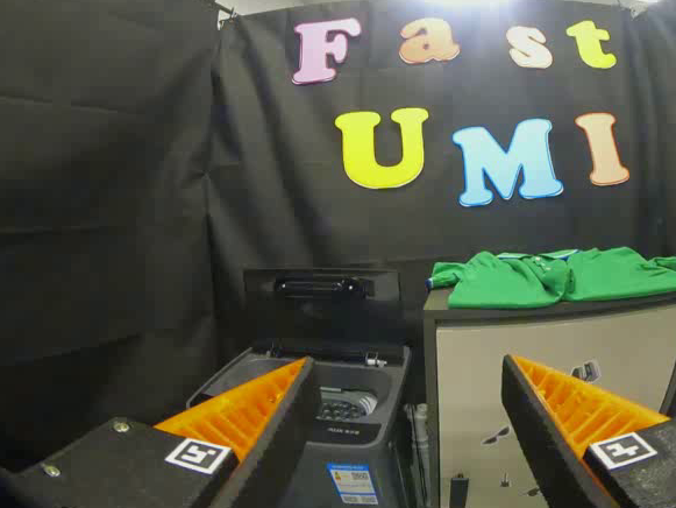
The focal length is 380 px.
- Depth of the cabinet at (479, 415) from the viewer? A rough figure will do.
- 46cm
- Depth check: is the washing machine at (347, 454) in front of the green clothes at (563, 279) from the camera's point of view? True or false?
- false
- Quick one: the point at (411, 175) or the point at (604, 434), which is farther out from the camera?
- the point at (411, 175)
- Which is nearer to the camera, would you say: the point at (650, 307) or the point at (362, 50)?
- the point at (650, 307)
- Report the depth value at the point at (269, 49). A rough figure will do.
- 125cm
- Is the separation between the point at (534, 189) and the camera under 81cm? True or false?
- false
